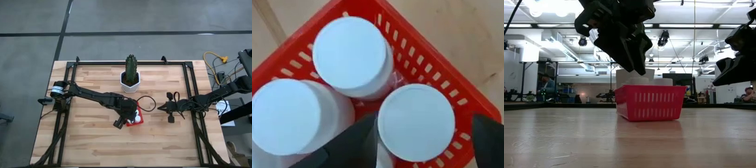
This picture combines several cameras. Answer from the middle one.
Find the true width of the bottle at (416,121). Measure in centimetres. Leave out the unit.
3.6
